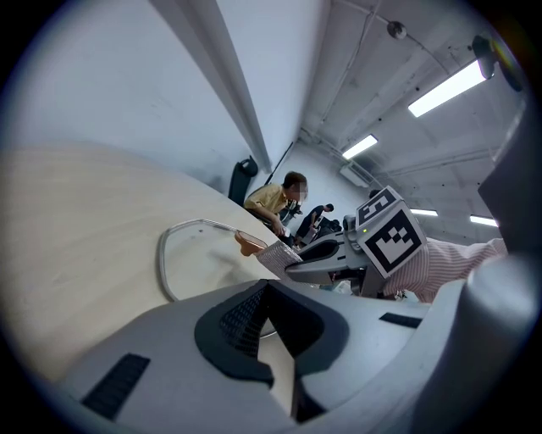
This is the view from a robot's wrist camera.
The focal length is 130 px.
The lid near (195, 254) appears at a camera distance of 20.9 cm.
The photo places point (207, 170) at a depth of 121.5 cm.
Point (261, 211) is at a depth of 110.9 cm.
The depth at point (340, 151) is 339.4 cm.
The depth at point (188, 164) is 91.5 cm.
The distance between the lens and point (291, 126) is 247.3 cm.
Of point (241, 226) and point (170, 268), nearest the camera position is point (170, 268).
